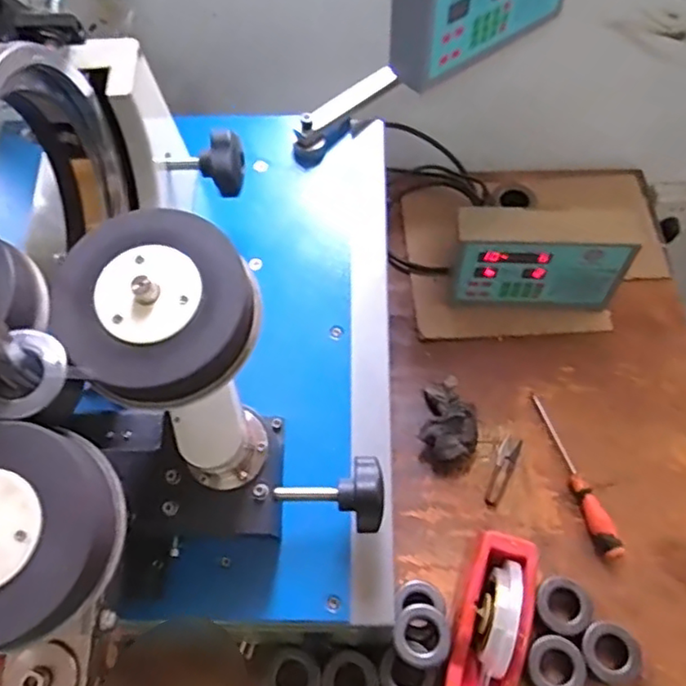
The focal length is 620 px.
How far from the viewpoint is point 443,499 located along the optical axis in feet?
2.588

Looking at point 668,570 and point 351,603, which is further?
point 668,570

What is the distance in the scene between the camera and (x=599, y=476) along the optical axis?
2.626ft

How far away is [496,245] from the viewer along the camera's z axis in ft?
2.593

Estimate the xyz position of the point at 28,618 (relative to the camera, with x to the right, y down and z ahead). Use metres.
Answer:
(-0.179, 0.157, 0.354)

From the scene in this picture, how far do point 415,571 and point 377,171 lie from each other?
47.7 cm

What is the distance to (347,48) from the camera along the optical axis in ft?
2.728

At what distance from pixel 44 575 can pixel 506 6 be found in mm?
687

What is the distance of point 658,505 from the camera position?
0.778 meters

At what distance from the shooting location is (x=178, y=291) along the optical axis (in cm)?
42.2

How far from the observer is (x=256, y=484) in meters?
0.528

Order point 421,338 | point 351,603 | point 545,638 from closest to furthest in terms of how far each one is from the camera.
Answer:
point 351,603 < point 545,638 < point 421,338

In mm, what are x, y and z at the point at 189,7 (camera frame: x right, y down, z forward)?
(-197, -432, 803)

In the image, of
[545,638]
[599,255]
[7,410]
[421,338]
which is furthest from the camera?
[421,338]

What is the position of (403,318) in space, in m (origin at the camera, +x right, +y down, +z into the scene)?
(0.087, -0.036, 0.901)

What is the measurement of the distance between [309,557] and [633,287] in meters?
0.614

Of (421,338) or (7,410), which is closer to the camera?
(7,410)

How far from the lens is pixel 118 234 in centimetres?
43.6

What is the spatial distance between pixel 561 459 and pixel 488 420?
103mm

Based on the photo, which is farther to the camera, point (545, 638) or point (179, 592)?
point (545, 638)

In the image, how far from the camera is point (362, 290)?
0.667 metres

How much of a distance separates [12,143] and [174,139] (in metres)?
0.261

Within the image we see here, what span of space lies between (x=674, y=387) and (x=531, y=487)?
0.234 metres
